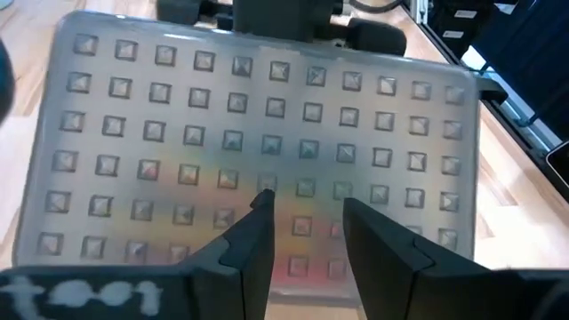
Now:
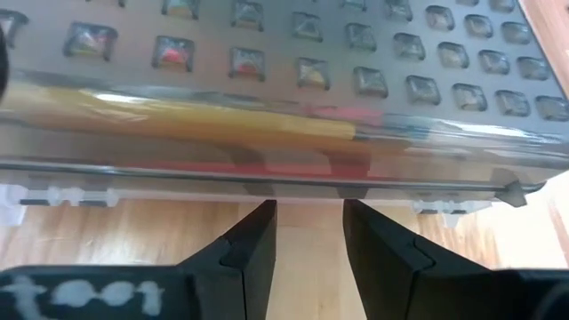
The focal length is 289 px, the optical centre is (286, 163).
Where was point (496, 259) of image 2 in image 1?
hidden
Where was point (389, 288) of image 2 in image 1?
on the gripper
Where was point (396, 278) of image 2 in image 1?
on the gripper
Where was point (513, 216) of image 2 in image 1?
hidden
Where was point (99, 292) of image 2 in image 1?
on the gripper
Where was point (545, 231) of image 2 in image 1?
hidden
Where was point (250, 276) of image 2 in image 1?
on the gripper
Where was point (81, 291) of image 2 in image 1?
on the gripper
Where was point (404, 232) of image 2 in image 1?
on the gripper
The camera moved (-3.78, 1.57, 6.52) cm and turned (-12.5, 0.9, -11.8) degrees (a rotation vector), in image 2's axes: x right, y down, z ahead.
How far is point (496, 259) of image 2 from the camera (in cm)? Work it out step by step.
Match in image 1: hidden, so can't triangulate
Depth: about 14.6 cm
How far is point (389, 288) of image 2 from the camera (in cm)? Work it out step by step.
Match in image 1: it moves with the camera, so can't triangulate
Depth: about 7.0 cm
